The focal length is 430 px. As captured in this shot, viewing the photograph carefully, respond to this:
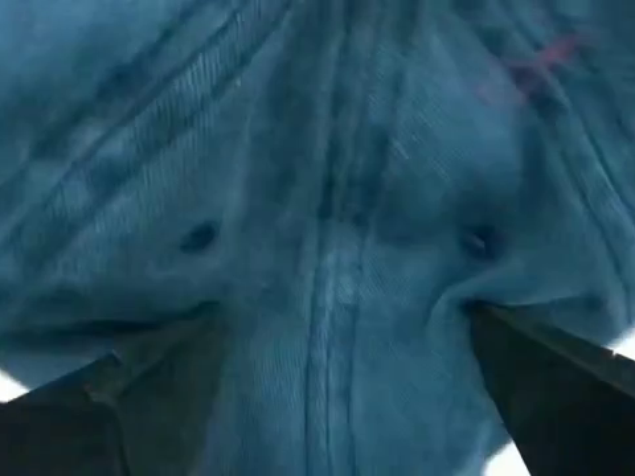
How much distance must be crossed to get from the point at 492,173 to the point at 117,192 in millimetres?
82

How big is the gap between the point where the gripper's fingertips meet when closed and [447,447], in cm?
4.3

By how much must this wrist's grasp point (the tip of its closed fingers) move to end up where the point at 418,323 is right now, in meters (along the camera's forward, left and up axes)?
(-0.006, -0.017, 0.000)

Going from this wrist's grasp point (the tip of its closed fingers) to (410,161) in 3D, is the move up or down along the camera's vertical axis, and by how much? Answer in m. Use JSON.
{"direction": "up", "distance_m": 0.037}

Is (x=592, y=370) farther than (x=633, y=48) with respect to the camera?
No

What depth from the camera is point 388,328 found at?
4.01 inches

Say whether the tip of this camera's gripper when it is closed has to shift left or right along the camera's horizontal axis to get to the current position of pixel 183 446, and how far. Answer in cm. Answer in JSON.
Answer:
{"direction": "left", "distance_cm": 3.6}

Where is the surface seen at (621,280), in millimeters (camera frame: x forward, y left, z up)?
(99, -70, -10)

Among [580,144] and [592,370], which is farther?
[580,144]

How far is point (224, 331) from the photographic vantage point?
0.099 m

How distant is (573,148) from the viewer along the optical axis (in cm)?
9.3

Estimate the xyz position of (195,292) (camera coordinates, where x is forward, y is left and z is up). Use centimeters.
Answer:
(9.6, 2.8, -1.2)

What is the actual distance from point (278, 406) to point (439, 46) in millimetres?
89

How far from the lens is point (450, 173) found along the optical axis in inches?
3.77

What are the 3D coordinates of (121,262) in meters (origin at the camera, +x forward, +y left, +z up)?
(0.092, 0.043, -0.005)

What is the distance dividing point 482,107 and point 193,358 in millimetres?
83

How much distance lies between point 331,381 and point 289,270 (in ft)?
0.096

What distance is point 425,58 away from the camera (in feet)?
0.294

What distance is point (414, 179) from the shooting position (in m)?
0.096

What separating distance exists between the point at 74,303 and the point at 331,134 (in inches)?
2.68

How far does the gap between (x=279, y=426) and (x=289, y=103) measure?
7.7 centimetres

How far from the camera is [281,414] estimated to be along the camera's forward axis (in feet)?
0.343

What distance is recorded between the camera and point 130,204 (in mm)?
89

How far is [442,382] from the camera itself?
10.8cm
